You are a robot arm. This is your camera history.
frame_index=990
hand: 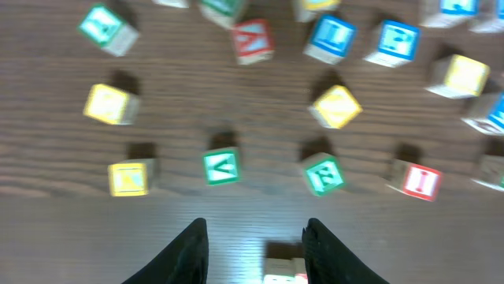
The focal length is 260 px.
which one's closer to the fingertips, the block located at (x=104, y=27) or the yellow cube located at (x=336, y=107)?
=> the yellow cube
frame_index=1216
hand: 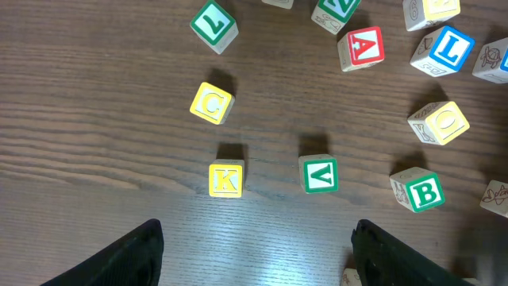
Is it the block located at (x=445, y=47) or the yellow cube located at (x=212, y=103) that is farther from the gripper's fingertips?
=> the block
